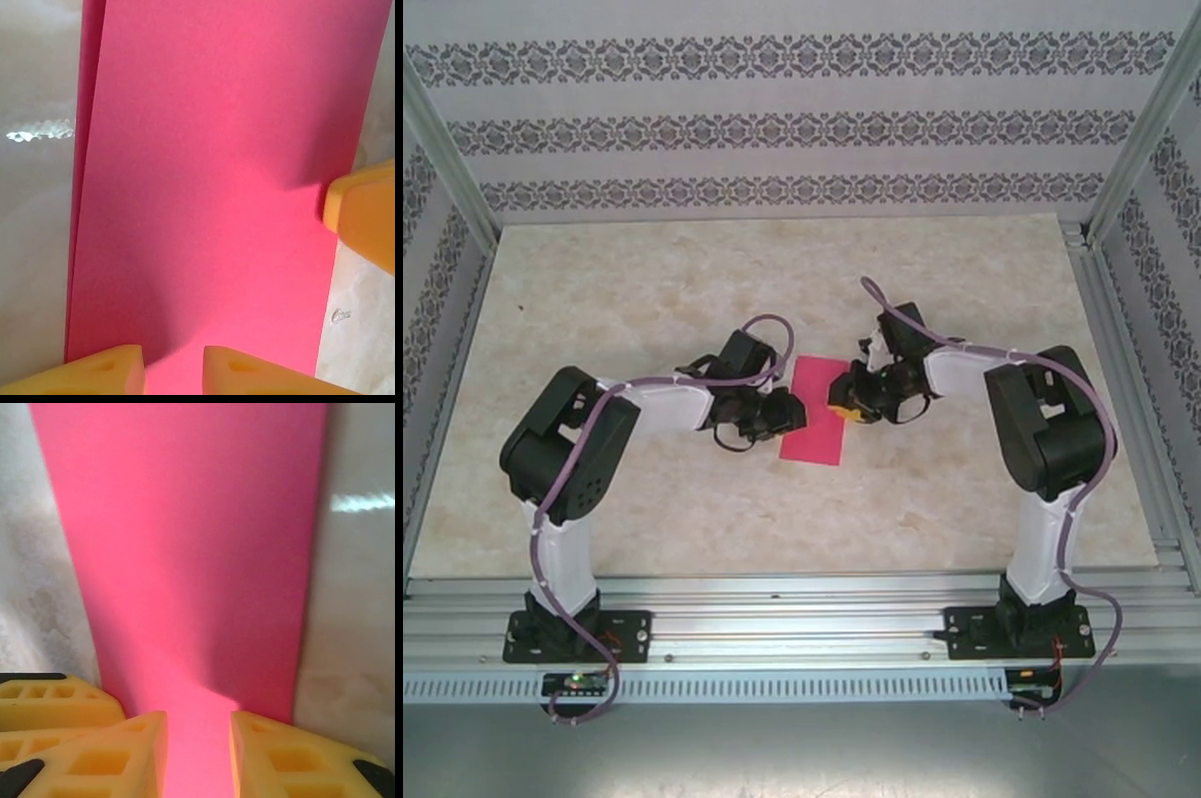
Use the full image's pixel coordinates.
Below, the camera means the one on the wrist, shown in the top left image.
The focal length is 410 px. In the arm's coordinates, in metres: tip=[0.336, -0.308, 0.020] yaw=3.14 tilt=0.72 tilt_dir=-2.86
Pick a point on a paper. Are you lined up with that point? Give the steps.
Paper: at (226, 151)
Going straight down, the gripper lands at: (162, 357)
Error right in the image: about 0.019 m
Error up in the image: about 0.047 m
Image right, in the arm's axes = (cos(yaw), sin(yaw)) = (cos(3.14), sin(3.14)) = (-1.000, 0.002)
Image up, in the arm's axes = (-sin(yaw), cos(yaw)) = (-0.002, -1.000)
Move = error right * image right + error up * image up = 0.019 * (-1.000, 0.002) + 0.047 * (-0.002, -1.000) = (-0.019, -0.047) m
Target = tip + move = (0.336, -0.308) + (-0.019, -0.047) = (0.317, -0.355) m
Length of the move = sqrt((-0.019)^2 + (-0.047)^2) = 0.051 m
Lined up (within 0.02 m)? 0.051 >= 0.02, so no
